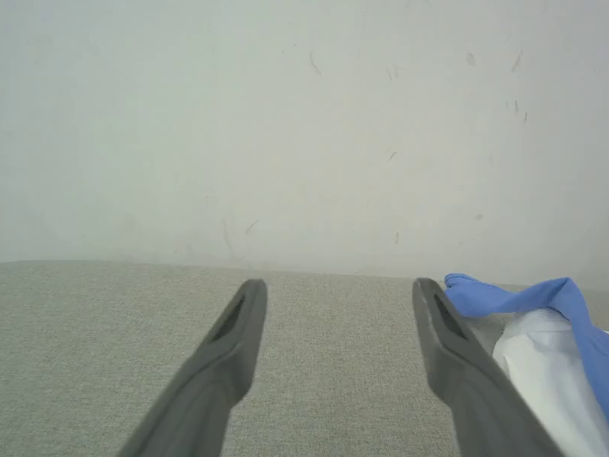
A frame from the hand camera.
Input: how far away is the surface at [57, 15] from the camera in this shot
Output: 475 millimetres
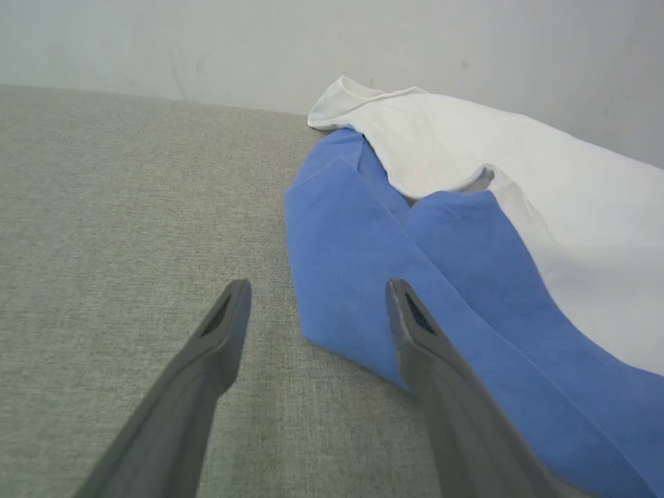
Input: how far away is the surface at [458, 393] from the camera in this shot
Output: 68 millimetres
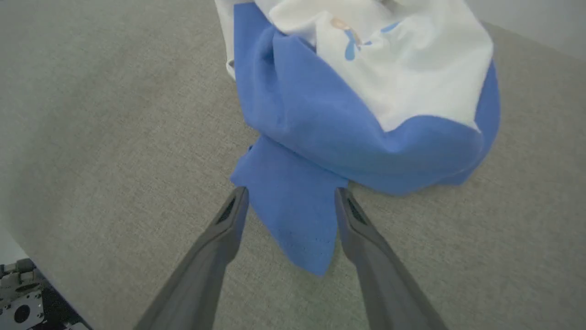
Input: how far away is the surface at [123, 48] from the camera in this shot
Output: 206 millimetres
